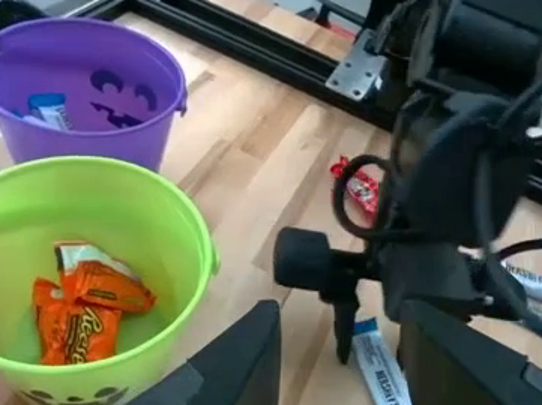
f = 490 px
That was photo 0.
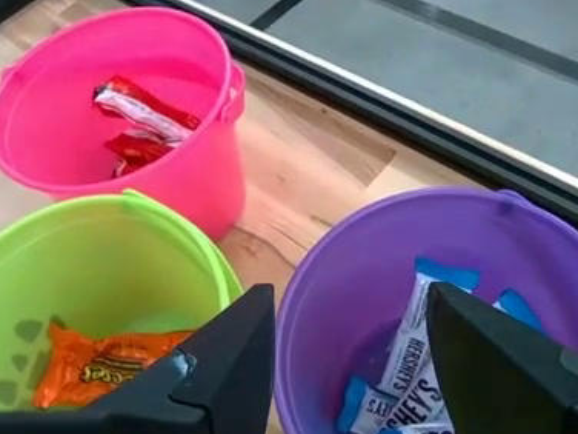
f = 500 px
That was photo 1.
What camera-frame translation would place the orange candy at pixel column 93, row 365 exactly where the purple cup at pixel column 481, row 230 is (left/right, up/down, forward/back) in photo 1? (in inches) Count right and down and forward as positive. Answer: 8.2, -3.1, -1.8
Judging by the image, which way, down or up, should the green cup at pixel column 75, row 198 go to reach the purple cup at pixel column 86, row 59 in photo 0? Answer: up
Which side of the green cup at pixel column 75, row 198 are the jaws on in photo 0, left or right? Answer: right
